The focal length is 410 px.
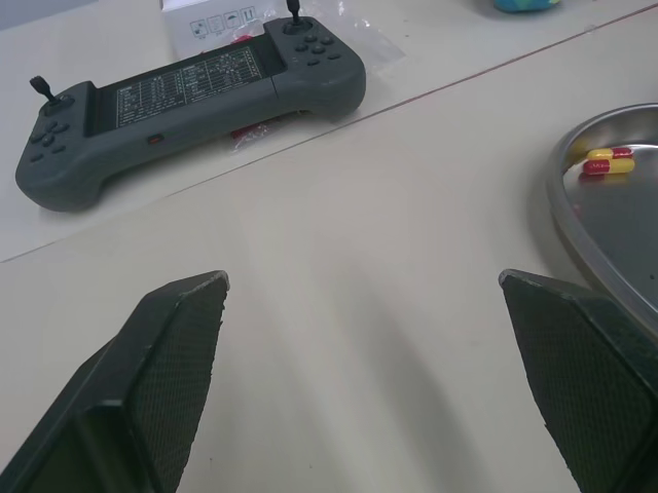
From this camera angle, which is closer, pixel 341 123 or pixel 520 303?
pixel 520 303

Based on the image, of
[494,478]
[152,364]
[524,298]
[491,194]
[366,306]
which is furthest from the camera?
[491,194]

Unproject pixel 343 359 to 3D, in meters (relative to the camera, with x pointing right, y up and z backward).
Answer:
(0.005, -0.044, -0.161)

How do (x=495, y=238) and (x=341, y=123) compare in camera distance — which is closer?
(x=495, y=238)

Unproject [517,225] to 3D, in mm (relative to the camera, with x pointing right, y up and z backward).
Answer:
(88, 11, -189)

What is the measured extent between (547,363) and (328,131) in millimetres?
210

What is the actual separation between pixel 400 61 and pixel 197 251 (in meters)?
0.21

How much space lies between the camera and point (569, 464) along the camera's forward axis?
0.238 feet

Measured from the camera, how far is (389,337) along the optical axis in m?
0.16

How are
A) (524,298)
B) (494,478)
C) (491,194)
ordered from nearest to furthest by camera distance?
(524,298) < (494,478) < (491,194)

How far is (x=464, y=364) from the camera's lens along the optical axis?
15.3 cm

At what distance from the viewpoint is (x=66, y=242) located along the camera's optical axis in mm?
233

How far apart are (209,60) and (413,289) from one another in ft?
0.70

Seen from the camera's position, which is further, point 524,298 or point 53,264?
point 53,264

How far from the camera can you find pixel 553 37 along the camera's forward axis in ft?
0.95

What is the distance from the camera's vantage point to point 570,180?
0.20 metres

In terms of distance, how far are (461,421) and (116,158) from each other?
0.23m

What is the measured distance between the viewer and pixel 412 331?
16.5cm

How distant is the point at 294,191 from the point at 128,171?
123 mm

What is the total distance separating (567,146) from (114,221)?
0.25 m

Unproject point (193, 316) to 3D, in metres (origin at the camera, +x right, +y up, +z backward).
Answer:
(-0.027, -0.013, -0.078)

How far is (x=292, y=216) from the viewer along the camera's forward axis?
8.57 inches

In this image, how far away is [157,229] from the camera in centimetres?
22.8
